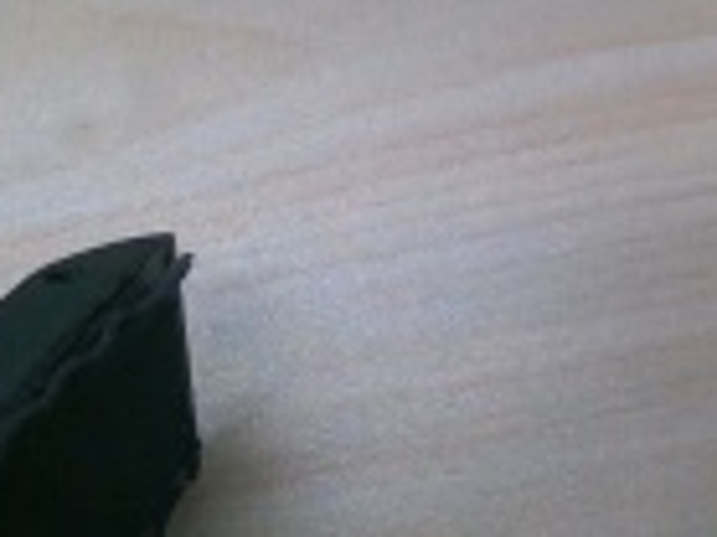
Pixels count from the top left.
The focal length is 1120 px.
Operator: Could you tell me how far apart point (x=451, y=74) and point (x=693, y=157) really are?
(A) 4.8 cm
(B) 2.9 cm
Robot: B
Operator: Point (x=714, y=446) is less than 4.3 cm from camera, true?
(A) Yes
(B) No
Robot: B
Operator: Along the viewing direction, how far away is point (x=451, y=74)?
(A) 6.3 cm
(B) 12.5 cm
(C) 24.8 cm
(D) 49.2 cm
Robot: B
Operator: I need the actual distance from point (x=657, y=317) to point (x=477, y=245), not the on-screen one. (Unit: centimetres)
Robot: 2.0 cm
